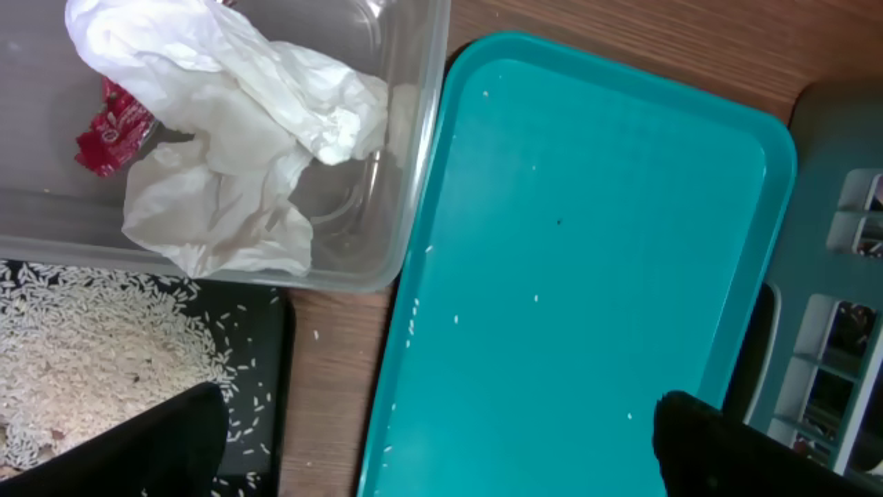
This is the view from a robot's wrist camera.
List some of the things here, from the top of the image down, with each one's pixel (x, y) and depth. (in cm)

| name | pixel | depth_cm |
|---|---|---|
| crumpled white tissue | [257, 109] | 23.6 |
| red candy wrapper | [115, 135] | 24.7 |
| clear plastic container | [53, 210] | 26.0 |
| teal plastic tray | [592, 239] | 34.7 |
| gray plastic basket | [817, 265] | 34.0 |
| white rice pile | [84, 352] | 28.1 |

